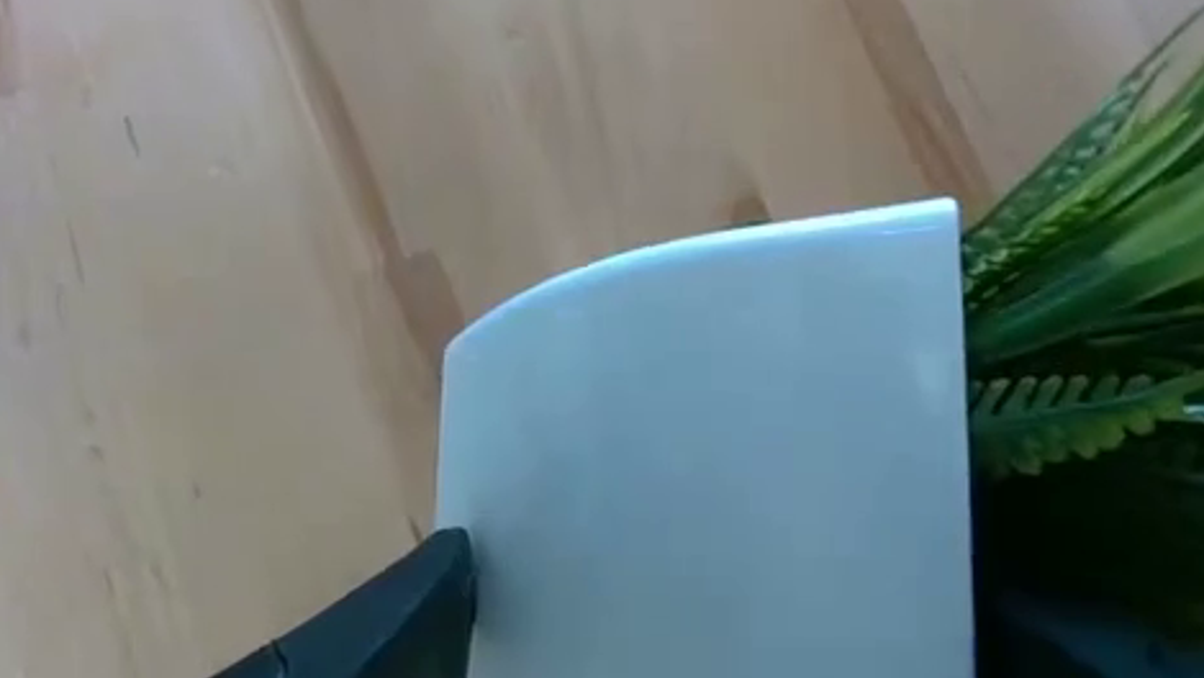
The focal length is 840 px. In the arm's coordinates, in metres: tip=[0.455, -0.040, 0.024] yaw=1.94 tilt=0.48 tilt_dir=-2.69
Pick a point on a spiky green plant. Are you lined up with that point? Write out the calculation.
Spiky green plant: pixel (1197, 365)
Where the gripper would land: (707, 579)
Error right in the picture ≈ 0.046 m
Error up in the picture ≈ 0.021 m
Picture right, in the arm's axes = (cos(yaw), sin(yaw)) = (cos(1.94), sin(1.94)) = (-0.361, 0.933)
Picture up, in the arm's axes = (-sin(yaw), cos(yaw)) = (-0.933, -0.361)
Move = error right × picture right + error up × picture up = 0.046 × (-0.361, 0.933) + 0.021 × (-0.933, -0.361) = (-0.036, 0.035) m
Target = tip + move = (0.455, -0.040) + (-0.036, 0.035) = (0.419, -0.005) m
Length of the move = √((-0.036)² + 0.035²) = 0.050 m
Lined up (within 0.02 m)? 0.050 ≥ 0.02, so no
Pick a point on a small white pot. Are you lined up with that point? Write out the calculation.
Small white pot: pixel (704, 545)
Where the gripper would land: (707, 579)
Error right in the picture ≈ -0.002 m
Error up in the picture ≈ 0.004 m
Picture right, in the arm's axes = (cos(yaw), sin(yaw)) = (cos(1.94), sin(1.94)) = (-0.361, 0.933)
Picture up, in the arm's axes = (-sin(yaw), cos(yaw)) = (-0.933, -0.361)
Move = error right × picture right + error up × picture up = -0.002 × (-0.361, 0.933) + 0.004 × (-0.933, -0.361) = (-0.003, -0.003) m
Target = tip + move = (0.455, -0.040) + (-0.003, -0.003) = (0.452, -0.043) m
Length of the move = √((-0.003)² + (-0.003)²) = 0.004 m
Lined up (within 0.02 m)? 0.004 < 0.02, so yes
